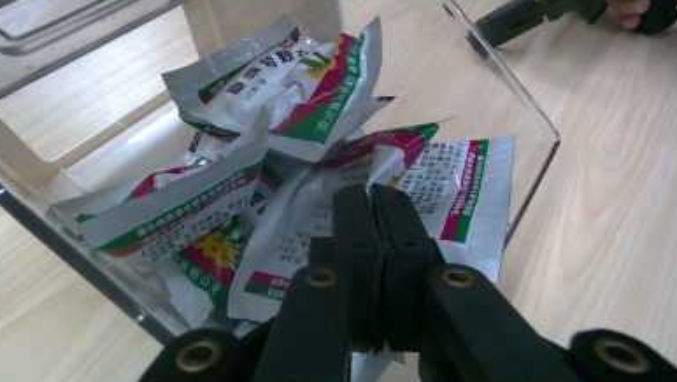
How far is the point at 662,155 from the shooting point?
229 mm

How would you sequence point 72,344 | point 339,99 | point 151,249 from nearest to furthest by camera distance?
1. point 151,249
2. point 339,99
3. point 72,344

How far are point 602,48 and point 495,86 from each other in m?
0.092

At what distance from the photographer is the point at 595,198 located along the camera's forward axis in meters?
0.210

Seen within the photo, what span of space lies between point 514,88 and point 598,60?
73 mm

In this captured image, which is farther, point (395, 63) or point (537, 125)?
point (395, 63)

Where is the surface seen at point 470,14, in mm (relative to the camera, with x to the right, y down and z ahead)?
(114, -152, 329)

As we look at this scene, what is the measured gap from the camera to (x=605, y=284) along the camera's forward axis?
0.182 m

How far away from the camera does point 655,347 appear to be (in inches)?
6.57

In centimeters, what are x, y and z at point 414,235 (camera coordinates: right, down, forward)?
(1.6, 1.0, 8.3)

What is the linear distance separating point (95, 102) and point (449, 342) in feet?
0.872

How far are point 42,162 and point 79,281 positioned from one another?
84mm

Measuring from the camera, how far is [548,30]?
0.299 metres

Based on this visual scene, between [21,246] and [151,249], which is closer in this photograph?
[151,249]

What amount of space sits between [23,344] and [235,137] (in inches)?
5.12

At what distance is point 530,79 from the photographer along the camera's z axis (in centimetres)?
26.7

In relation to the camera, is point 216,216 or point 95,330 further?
point 95,330

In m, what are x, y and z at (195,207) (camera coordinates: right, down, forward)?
(-0.038, 0.004, 0.101)

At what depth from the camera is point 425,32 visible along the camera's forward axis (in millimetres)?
321

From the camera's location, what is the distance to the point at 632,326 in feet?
0.562

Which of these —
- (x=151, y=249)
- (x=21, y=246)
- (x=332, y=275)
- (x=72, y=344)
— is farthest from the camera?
(x=21, y=246)

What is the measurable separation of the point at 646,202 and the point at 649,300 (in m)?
0.059

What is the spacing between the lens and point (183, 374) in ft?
0.173
